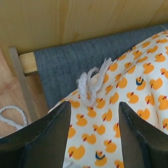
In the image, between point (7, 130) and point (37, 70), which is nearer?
point (37, 70)

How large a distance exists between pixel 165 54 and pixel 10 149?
0.221 m

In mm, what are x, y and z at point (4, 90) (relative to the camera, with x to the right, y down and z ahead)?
(-142, 12, 358)

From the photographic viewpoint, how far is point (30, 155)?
69 millimetres

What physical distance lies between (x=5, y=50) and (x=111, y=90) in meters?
0.162

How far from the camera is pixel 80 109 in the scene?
0.766 feet

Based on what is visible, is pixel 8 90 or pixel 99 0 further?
pixel 8 90

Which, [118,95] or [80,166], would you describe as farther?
[118,95]

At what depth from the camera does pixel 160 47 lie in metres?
0.244

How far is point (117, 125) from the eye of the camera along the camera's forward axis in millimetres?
220

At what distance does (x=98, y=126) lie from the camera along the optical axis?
22.8 cm

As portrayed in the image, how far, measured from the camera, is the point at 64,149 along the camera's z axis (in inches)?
5.06

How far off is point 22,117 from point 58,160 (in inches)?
9.93

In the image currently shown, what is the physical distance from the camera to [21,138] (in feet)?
0.265

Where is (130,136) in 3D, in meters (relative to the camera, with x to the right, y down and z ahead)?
(0.022, 0.025, 0.090)

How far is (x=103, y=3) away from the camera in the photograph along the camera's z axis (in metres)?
0.261

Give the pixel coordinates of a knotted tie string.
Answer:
(91,83)

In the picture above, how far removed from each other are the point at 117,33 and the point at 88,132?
21.2 cm
